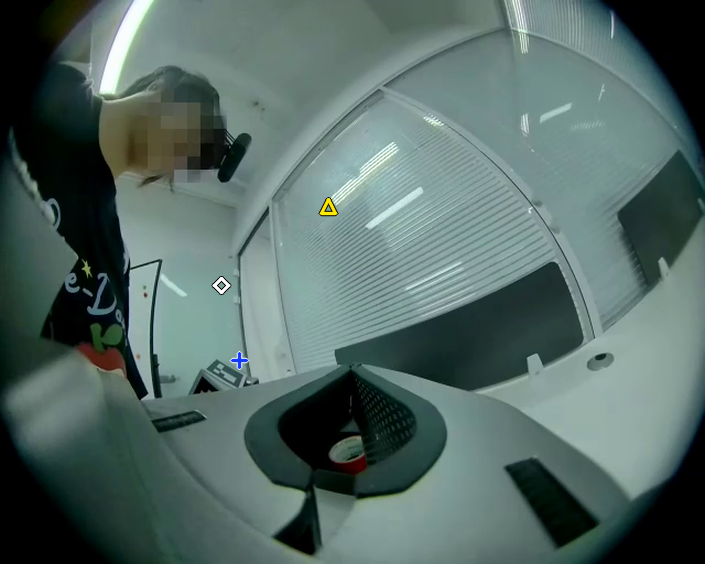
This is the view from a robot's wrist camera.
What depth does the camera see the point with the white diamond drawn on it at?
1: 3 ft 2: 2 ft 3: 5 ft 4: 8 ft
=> 3
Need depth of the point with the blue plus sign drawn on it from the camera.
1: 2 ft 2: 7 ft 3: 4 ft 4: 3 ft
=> 3
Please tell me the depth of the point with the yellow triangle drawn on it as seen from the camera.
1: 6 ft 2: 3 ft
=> 2
